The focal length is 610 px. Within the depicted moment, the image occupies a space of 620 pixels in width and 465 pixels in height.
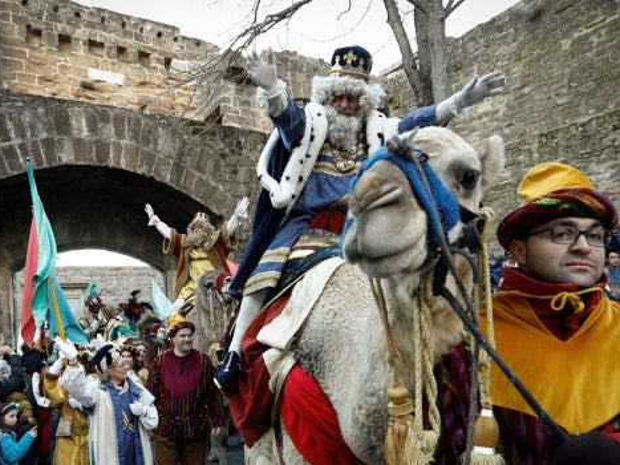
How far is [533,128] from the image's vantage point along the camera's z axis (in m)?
12.5

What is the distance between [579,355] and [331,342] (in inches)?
39.0

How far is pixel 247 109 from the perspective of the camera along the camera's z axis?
15.5 metres

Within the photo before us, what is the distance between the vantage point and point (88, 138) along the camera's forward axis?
10169 mm

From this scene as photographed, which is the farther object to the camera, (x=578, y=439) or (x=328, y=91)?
(x=328, y=91)

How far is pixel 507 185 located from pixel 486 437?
11.8m

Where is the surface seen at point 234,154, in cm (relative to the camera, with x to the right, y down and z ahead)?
(-143, -147, 1155)

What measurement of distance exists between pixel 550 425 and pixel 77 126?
384 inches

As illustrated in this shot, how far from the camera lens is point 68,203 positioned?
1262cm

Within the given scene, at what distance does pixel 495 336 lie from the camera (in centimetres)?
215

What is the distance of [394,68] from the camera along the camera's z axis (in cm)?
1589

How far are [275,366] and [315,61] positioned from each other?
1511 cm

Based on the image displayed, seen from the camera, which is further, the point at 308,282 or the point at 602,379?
the point at 308,282

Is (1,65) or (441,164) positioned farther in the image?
(1,65)

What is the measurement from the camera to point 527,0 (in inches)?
496

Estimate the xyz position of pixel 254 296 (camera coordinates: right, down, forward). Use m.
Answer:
(-0.31, 0.36, 3.39)

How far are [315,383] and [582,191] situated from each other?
4.23 feet

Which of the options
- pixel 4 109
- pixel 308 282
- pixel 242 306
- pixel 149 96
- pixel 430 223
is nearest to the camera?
pixel 430 223

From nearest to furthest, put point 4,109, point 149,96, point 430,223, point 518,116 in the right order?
point 430,223, point 4,109, point 518,116, point 149,96

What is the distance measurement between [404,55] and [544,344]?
621cm

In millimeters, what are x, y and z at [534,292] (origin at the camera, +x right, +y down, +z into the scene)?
(763, 205, 2113)

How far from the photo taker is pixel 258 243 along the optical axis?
370 centimetres

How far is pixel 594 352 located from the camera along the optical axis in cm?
201
